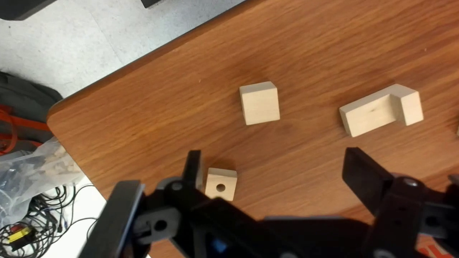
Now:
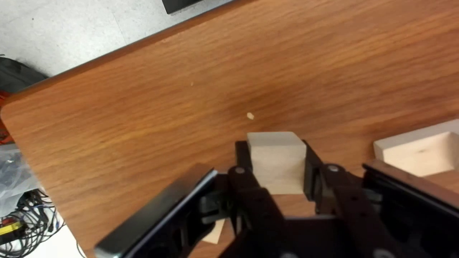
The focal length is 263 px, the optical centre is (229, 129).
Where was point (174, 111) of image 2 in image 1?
[188, 103]
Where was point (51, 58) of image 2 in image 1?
[35, 64]
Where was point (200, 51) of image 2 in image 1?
[204, 55]
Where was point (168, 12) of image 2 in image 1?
[145, 6]
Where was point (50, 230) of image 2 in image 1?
[59, 230]
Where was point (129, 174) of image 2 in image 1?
[157, 156]
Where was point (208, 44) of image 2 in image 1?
[209, 49]
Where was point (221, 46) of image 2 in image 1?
[219, 50]
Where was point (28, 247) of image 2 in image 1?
[40, 250]
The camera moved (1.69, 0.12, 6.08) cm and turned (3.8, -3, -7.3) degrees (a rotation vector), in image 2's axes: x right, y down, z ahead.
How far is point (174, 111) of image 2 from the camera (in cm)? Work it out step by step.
Same point in image 1: (188, 103)
Lens distortion: small
Without the rotation = (188, 103) rotated by (-3.8, 3, 7.3) degrees = (205, 117)
Parallax in x = 205 - 174 = 31 px
Pixels from centre = 205 - 229 = -24 px
Depth = (focal length * move right - pixels from centre * move ahead) / parallax = (263 * 1.69 - (-24) * 6.08) / 31 = (444.47 - (-145.92)) / 31 = 590.39 / 31 = 19.0 cm
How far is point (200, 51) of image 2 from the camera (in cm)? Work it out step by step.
Same point in image 1: (204, 55)
Lens distortion: small
Without the rotation = (204, 55) rotated by (-3.8, 3, 7.3) degrees = (226, 72)
Parallax in x = 226 - 200 = 26 px
Pixels from centre = 226 - 229 = -3 px
Depth = (focal length * move right - pixels from centre * move ahead) / parallax = (263 * 1.69 - (-3) * 6.08) / 26 = (444.47 - (-18.24)) / 26 = 462.71 / 26 = 17.8 cm
